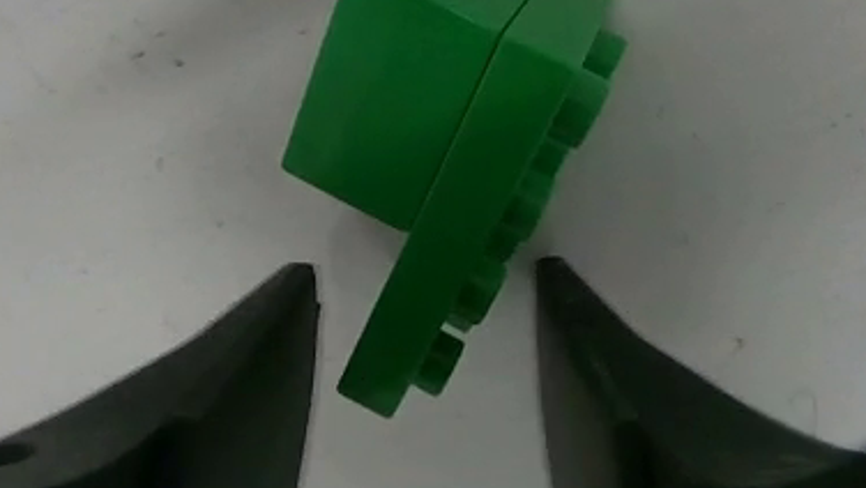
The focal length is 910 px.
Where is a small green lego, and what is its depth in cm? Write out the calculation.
Location: (466, 61)
Endpoints: (302, 105), (535, 221)
Apparent size = sqrt((535 - 302)**2 + (221 - 105)**2) = 260 px
True size ~ 3.3 cm
Depth = focal length * true size / apparent size = 910 * 3.3 / 260 = 11.6 cm
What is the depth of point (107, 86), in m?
0.161
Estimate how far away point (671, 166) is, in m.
0.138
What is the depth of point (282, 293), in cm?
12.3
